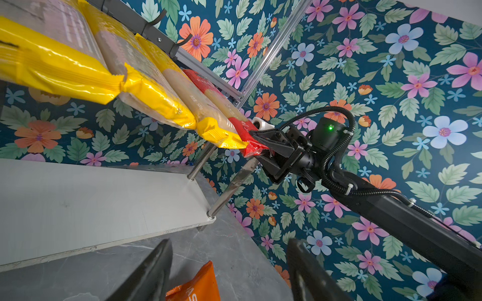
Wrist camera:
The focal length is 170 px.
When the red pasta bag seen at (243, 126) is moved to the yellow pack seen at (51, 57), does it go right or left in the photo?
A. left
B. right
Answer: A
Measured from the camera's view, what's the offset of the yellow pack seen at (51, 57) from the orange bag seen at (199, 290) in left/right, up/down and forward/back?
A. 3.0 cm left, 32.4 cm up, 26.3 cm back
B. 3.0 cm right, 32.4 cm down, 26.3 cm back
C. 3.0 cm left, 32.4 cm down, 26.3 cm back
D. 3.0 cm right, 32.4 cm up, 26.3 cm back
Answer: A
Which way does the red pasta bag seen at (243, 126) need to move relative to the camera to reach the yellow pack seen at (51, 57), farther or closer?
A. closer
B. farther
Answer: A
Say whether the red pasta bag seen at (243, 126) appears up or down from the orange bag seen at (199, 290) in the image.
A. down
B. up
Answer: B
